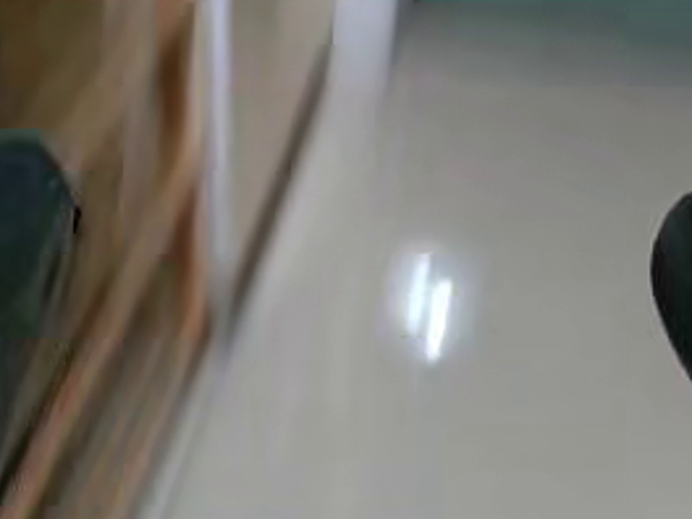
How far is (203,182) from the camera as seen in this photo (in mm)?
875

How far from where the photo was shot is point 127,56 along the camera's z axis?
0.72m

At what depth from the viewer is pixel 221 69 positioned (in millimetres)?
830

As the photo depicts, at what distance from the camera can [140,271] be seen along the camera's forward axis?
0.82 meters

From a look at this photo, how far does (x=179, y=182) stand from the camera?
2.788 feet

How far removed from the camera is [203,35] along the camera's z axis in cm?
79.6

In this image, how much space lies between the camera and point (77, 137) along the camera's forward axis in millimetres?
645
